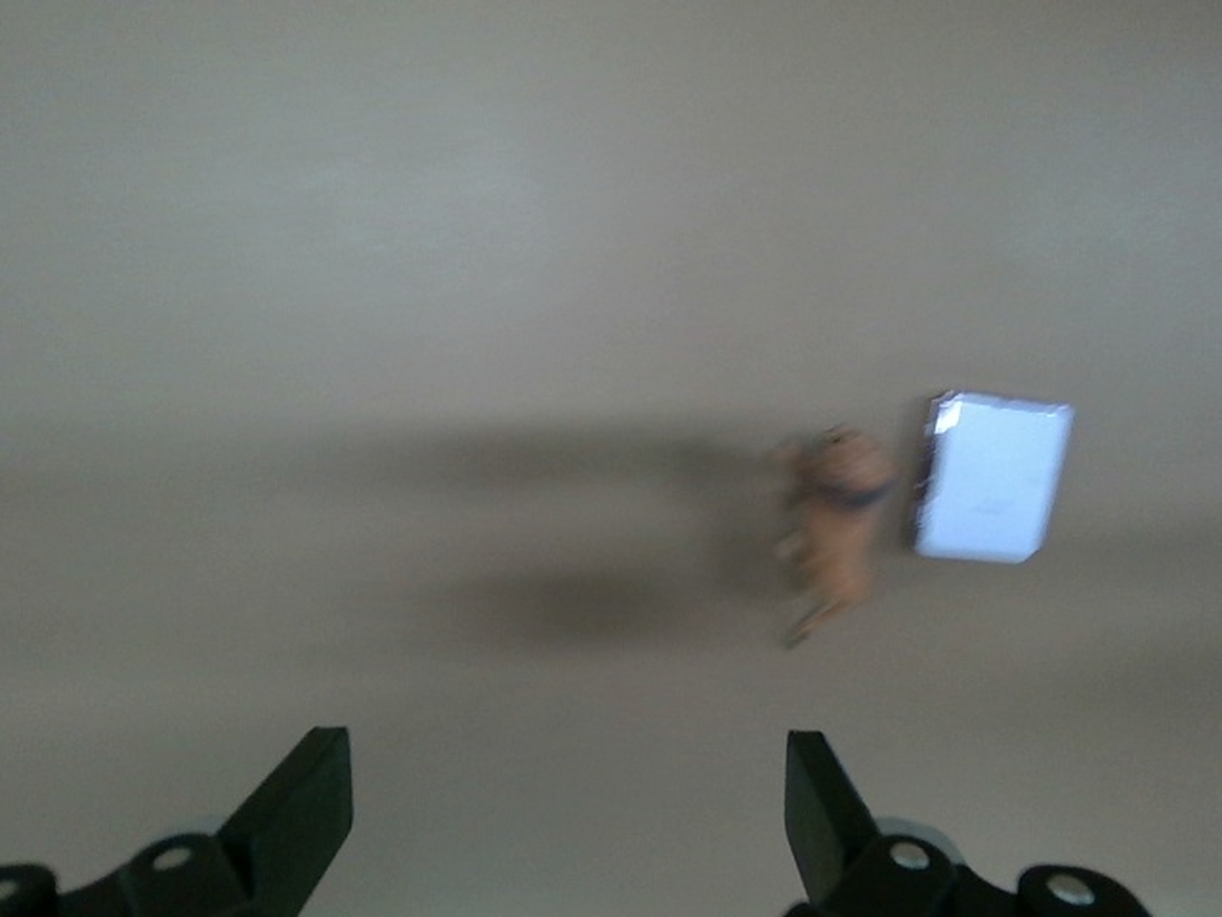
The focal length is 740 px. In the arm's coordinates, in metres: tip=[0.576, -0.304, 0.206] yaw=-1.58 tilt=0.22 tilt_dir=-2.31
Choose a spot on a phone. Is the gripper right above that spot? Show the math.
Phone: at (991, 478)
Spot straight below the gripper: (525, 495)
Gap right in the picture ~ 0.254 m
Gap up in the picture ~ -0.006 m, after correcting for the viewing angle (in raw pixels, the point is above the landing spot)
Picture right, in the arm's axes = (cos(yaw), sin(yaw)) = (cos(-1.58), sin(-1.58)) = (-0.009, -1.000)
Picture up, in the arm's axes = (-sin(yaw), cos(yaw)) = (1.000, -0.009)
Move = gap right * picture right + gap up * picture up = 0.254 * (-0.009, -1.000) + (-0.006) * (1.000, -0.009) = (-0.008, -0.254) m
New position = tip + move = (0.576, -0.304) + (-0.008, -0.254) = (0.568, -0.558) m
Length of the move = sqrt((-0.008)**2 + (-0.254)**2) = 0.254 m
Lined up (within 0.02 m)? 0.254 >= 0.02, so no
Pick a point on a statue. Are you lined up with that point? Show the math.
Statue: at (835, 532)
Spot straight below the gripper: (525, 495)
Gap right in the picture ~ 0.146 m
Gap up in the picture ~ -0.017 m
Picture right, in the arm's axes = (cos(yaw), sin(yaw)) = (cos(-1.58), sin(-1.58)) = (-0.009, -1.000)
Picture up, in the arm's axes = (-sin(yaw), cos(yaw)) = (1.000, -0.009)
Move = gap right * picture right + gap up * picture up = 0.146 * (-0.009, -1.000) + (-0.017) * (1.000, -0.009) = (-0.018, -0.146) m
New position = tip + move = (0.576, -0.304) + (-0.018, -0.146) = (0.558, -0.450) m
Length of the move = sqrt((-0.018)**2 + (-0.146)**2) = 0.147 m
Lined up (within 0.02 m)? 0.147 >= 0.02, so no
